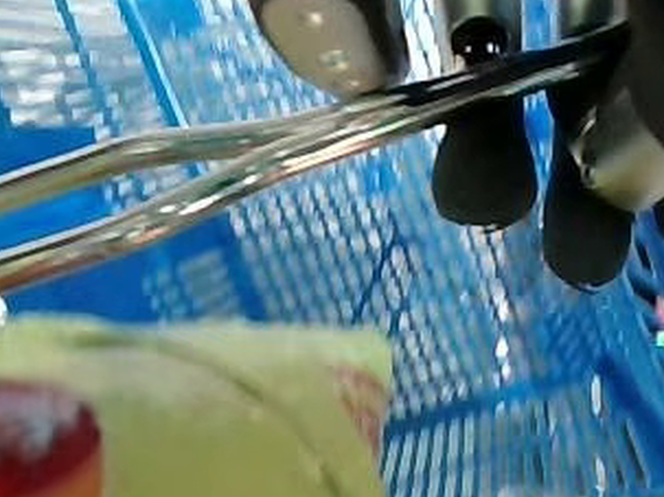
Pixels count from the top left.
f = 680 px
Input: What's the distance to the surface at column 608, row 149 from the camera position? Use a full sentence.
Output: The surface at column 608, row 149 lies at roughly 96 millimetres from the camera.
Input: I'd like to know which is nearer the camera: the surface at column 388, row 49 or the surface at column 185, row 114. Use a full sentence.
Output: Of the surface at column 185, row 114 and the surface at column 388, row 49, the one nearer the lens is the surface at column 388, row 49.
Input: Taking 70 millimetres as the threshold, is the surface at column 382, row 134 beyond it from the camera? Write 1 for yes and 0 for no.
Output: 1
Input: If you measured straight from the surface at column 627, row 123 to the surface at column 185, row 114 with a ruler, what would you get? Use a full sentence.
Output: The surface at column 627, row 123 and the surface at column 185, row 114 are 355 millimetres apart.
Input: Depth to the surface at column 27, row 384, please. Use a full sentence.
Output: The surface at column 27, row 384 lies at roughly 135 millimetres from the camera.
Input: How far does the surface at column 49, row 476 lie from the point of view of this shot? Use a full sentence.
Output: In camera coordinates, the surface at column 49, row 476 has a depth of 130 millimetres.
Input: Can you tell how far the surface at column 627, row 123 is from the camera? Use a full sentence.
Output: The range from the camera to the surface at column 627, row 123 is 87 millimetres.
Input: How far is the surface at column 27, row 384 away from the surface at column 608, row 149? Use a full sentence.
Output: A string stretched from the surface at column 27, row 384 to the surface at column 608, row 149 would measure 107 millimetres.
